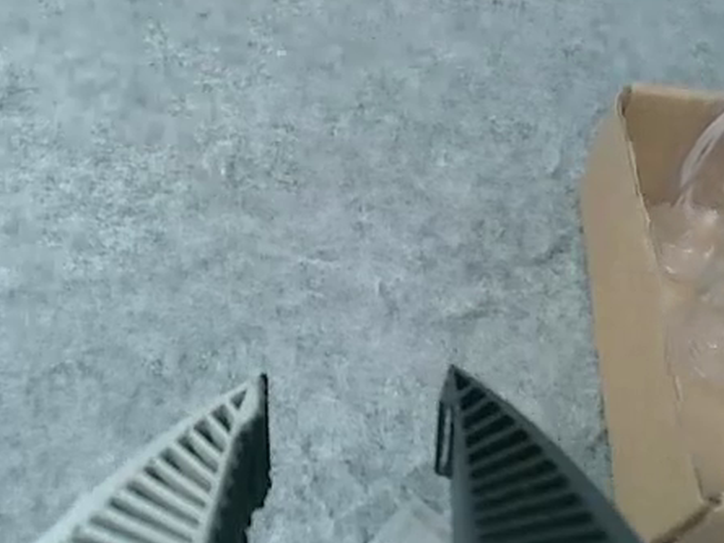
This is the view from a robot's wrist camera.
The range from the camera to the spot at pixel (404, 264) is 27.9 centimetres.
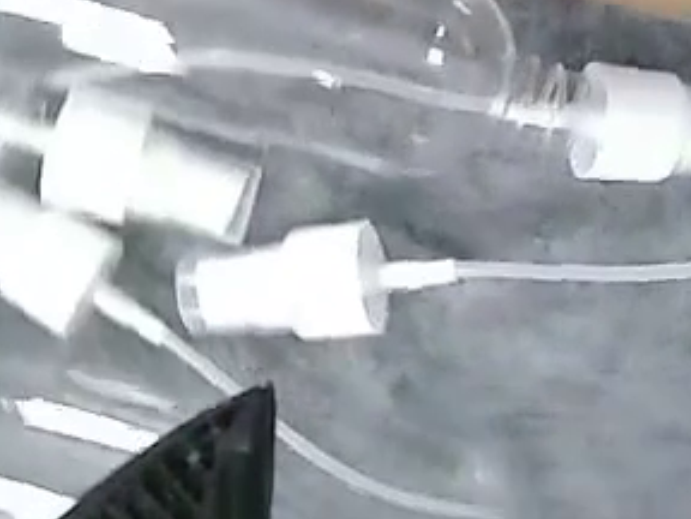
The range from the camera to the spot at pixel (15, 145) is 24.7 centimetres.
